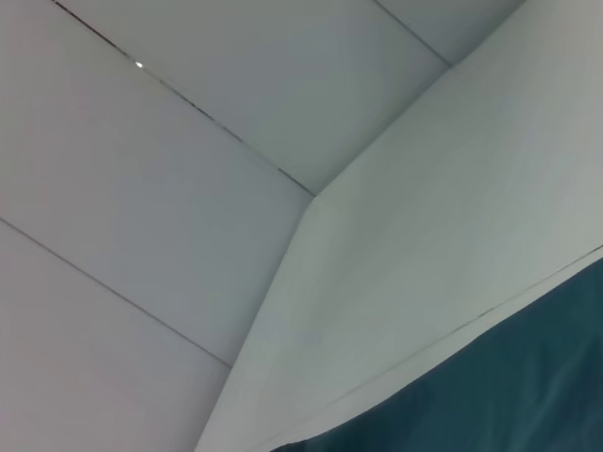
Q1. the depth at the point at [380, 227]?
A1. ~37 inches

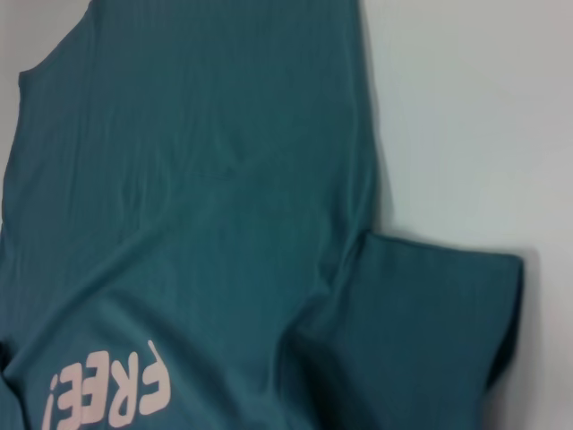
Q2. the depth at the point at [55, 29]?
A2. ~29 inches

